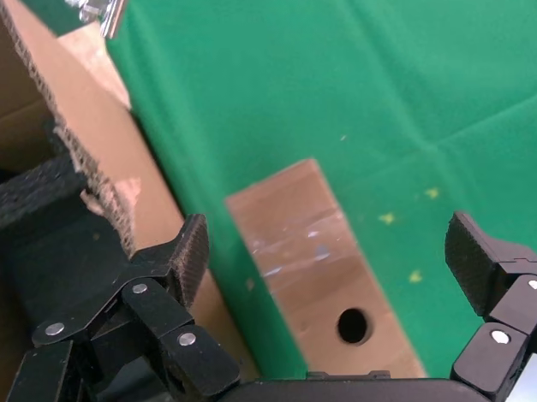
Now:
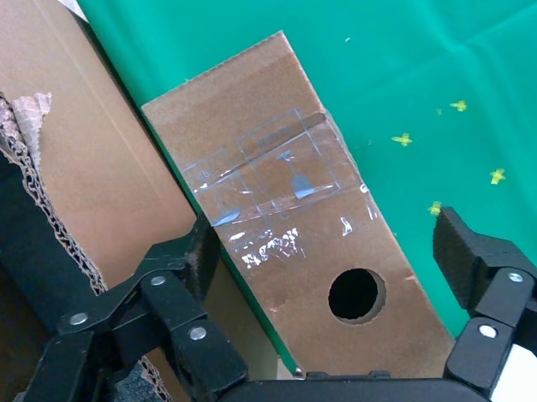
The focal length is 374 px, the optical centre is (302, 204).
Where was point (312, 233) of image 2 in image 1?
[328, 284]
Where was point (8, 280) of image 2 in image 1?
[27, 330]
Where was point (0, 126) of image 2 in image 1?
[109, 202]
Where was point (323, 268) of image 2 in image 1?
[335, 308]
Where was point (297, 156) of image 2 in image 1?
[318, 233]
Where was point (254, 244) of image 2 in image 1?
[288, 287]
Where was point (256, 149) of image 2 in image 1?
[295, 227]
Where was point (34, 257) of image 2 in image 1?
[55, 308]
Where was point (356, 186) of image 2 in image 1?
[358, 254]
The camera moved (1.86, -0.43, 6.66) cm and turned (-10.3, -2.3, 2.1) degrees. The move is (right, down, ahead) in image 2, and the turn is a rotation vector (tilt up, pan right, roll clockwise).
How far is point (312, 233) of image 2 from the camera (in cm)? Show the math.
Match in image 1: (328, 284)
Lens distortion: small
Without the rotation = (328, 284) rotated by (10.3, 2.3, -2.1) degrees = (344, 214)
Disparity in x = 344 - 312 = 32 px
Pixels from centre = 344 - 302 = 42 px
Depth = (focal length · move right - pixels from centre · move ahead) / disparity = (374 · 1.86 - 42 · 6.66) / 32 = (695.64 - 279.72) / 32 = 415.92 / 32 = 13.0 cm
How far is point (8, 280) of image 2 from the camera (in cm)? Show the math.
Match in image 1: (27, 330)
Lens distortion: small
Without the rotation = (27, 330) rotated by (10.3, 2.3, -2.1) degrees = (64, 265)
Disparity in x = 64 - 8 = 56 px
Pixels from centre = 64 - 302 = -238 px
Depth = (focal length · move right - pixels from centre · move ahead) / disparity = (374 · 1.86 - (-238) · 6.66) / 56 = (695.64 - (-1585.08)) / 56 = 2280.72 / 56 = 40.7 cm
